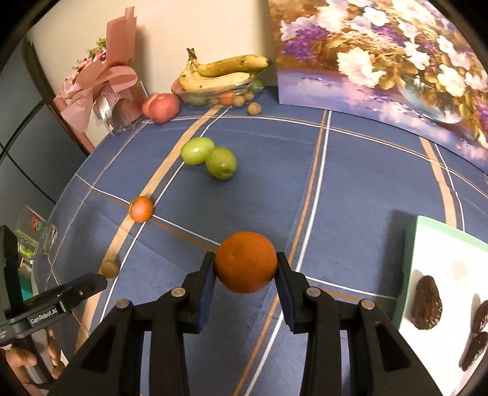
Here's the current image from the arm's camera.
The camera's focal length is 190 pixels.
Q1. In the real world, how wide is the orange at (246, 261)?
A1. Roughly 1.4 inches.

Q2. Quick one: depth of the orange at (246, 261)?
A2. Roughly 3.9 inches.

